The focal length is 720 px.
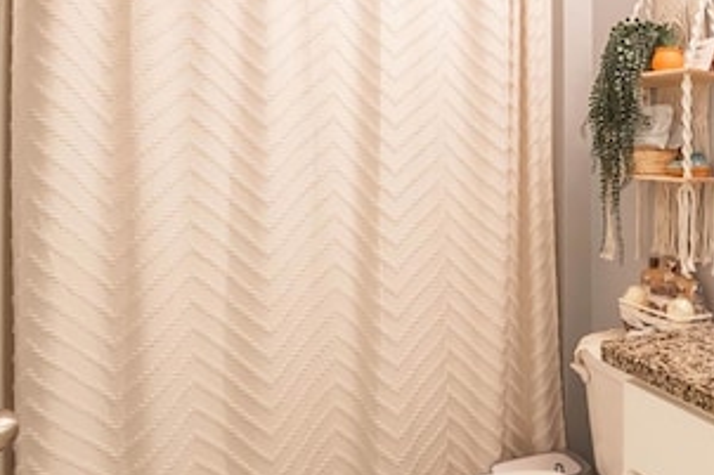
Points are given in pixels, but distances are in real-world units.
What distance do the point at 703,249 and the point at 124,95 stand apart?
1419 millimetres

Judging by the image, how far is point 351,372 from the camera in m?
1.86

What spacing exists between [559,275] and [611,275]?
151mm

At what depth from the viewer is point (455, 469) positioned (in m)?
1.96

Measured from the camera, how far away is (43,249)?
159 centimetres

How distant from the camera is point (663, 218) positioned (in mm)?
1805

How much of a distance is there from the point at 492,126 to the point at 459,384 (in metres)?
0.71

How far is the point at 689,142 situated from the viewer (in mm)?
1636

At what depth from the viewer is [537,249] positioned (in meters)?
2.00

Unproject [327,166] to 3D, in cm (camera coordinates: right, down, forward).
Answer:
(-7, -18, 181)

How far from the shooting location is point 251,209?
5.75 ft

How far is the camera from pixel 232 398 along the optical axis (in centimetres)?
176

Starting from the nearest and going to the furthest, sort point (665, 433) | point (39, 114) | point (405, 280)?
point (665, 433), point (39, 114), point (405, 280)

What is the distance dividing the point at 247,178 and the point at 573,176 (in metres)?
0.98

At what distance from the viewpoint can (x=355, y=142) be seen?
72.4 inches

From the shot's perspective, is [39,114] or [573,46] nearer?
[39,114]

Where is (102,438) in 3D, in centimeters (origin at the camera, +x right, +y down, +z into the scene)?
(-55, 43, 166)

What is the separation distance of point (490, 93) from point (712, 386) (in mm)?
1146

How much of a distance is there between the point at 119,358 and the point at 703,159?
144 cm

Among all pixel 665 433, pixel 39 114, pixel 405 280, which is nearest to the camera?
pixel 665 433

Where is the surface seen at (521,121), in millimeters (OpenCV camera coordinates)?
(473, -333, 2002)

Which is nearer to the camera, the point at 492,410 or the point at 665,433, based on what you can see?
the point at 665,433
